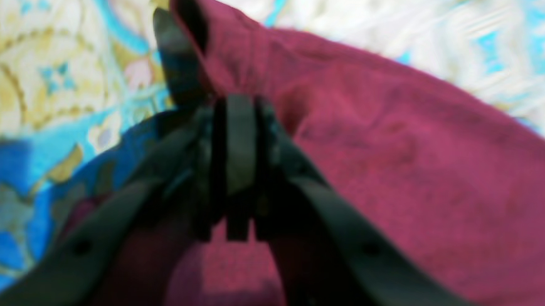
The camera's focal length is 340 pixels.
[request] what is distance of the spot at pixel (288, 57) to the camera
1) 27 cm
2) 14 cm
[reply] 2
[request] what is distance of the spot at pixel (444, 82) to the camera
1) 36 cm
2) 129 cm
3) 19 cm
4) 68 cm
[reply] 3
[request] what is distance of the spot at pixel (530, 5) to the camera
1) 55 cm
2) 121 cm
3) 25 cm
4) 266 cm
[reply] 3
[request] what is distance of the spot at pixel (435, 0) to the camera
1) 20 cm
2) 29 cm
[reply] 1
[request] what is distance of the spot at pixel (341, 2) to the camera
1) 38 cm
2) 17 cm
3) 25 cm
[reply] 2
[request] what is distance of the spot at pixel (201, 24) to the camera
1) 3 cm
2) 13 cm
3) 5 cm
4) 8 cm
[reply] 2
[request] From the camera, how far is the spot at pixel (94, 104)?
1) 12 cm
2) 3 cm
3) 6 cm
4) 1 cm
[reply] 1
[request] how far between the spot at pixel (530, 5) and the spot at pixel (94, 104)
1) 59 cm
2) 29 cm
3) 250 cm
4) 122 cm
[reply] 2
